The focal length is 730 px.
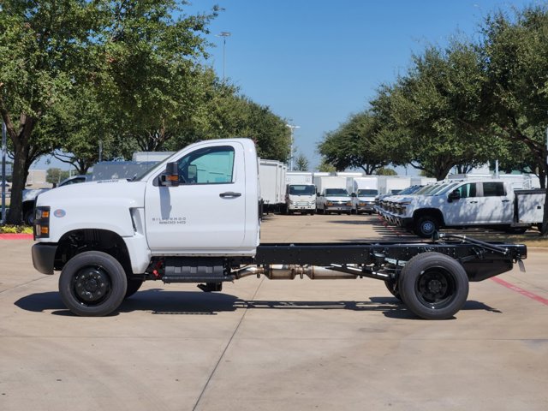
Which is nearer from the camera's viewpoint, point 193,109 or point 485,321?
point 485,321

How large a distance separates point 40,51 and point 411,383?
57.8 ft

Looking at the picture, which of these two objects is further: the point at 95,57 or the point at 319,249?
the point at 95,57

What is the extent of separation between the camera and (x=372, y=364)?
702 cm

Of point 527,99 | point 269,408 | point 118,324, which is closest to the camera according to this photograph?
point 269,408

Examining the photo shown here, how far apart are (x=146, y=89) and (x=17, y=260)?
28.3 ft

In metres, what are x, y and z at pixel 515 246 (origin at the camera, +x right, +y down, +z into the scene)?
(3.22, 0.54, 9.70)

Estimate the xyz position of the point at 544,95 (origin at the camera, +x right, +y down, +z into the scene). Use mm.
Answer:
(7042, -2868, 19000)

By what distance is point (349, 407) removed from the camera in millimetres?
5668

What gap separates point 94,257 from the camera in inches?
361

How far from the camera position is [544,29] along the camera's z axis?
65.7 ft

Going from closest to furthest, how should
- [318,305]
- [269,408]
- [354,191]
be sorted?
[269,408]
[318,305]
[354,191]

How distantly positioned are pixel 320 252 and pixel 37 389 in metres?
4.29

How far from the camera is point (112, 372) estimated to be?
6.63m

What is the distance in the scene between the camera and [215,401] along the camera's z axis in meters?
5.81

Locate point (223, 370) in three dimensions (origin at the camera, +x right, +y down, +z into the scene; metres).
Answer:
(-0.46, 1.53, 6.76)

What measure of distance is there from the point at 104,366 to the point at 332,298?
497 cm

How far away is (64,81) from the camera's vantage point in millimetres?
20344

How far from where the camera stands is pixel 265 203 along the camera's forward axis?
3850cm

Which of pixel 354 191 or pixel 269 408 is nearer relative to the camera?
pixel 269 408

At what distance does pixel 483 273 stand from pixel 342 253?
80.0 inches

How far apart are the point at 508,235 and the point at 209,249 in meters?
18.2

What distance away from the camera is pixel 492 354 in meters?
7.46
